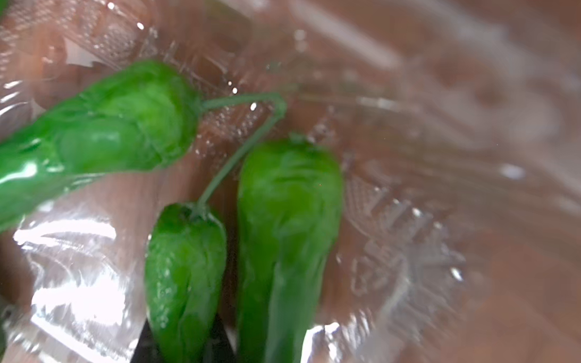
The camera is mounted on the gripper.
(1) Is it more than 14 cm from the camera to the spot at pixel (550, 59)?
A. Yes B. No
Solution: B
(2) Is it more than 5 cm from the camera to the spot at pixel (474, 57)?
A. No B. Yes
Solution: B
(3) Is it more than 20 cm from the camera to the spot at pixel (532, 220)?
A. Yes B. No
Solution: B
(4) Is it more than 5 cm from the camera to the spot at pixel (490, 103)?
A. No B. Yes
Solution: B
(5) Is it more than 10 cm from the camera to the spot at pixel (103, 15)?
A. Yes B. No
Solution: B
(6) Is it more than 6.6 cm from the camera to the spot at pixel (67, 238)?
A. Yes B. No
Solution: A
